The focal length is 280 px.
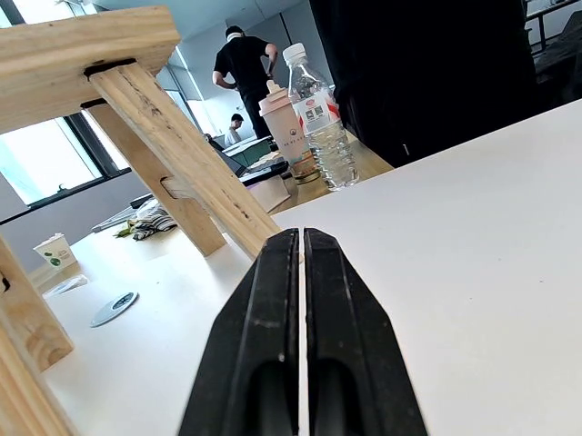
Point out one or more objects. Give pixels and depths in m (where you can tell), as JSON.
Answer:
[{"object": "slanted leg", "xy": [186, 163], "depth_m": 0.219}, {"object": "lidded cup", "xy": [281, 122], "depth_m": 0.551}, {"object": "thick horizontal board", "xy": [82, 50], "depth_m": 0.183}, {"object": "round grommet", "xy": [115, 310], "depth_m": 0.337}, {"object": "water bottle", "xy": [319, 118]}]

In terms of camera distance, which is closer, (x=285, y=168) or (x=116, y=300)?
(x=116, y=300)

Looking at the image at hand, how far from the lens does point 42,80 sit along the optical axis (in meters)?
0.183

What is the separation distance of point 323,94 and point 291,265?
1.333 ft

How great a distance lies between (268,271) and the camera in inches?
2.78

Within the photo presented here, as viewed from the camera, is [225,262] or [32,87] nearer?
[32,87]

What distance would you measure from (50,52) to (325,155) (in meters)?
0.343

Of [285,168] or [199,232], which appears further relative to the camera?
[285,168]

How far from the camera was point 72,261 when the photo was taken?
0.749 m

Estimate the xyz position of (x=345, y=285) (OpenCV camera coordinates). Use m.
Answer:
(0.012, 0.014, 0.066)

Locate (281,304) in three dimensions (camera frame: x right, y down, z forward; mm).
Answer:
(-3, 17, 62)

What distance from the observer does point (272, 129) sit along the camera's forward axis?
1.868 ft

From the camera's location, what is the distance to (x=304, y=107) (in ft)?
1.391

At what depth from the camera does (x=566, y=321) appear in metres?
0.128

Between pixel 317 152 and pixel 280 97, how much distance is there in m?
0.168

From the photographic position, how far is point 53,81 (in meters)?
0.191

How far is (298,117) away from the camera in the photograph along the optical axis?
0.439 metres

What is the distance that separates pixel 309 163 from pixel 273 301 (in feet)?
1.797
